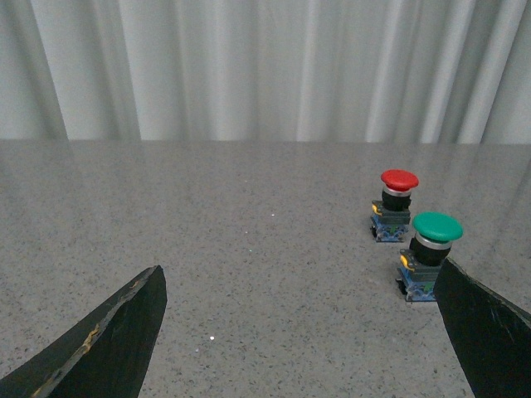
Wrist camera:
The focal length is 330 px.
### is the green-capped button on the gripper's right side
Yes.

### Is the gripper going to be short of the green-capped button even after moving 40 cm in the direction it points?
No.

